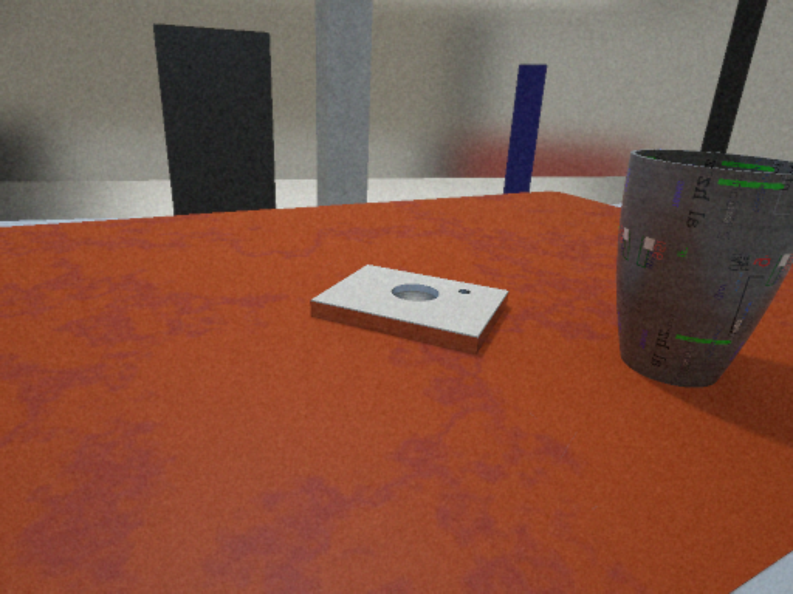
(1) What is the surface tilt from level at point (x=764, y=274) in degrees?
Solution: 84
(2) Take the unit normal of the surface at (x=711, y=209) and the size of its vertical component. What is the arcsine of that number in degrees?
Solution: 3
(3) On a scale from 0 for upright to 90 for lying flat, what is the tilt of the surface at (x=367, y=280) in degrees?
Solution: 90
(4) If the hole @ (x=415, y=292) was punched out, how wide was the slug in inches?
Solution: 1.0
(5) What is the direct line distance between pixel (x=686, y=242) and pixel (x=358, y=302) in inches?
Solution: 5.5
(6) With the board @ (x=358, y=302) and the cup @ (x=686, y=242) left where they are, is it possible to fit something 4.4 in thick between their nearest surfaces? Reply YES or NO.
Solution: NO
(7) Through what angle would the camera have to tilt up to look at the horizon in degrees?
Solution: 22
